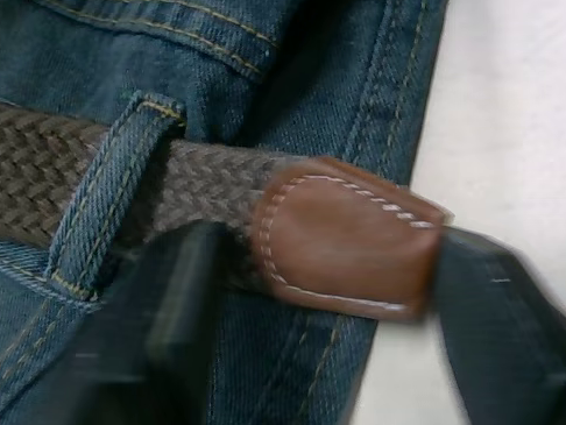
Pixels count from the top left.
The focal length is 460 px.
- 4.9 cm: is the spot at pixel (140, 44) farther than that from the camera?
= yes
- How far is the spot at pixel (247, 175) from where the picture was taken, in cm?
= 9.6
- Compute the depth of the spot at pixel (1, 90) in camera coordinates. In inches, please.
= 5.0
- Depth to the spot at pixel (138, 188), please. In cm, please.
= 10.0
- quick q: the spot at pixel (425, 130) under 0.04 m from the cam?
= no
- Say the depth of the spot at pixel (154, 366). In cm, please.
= 5.7
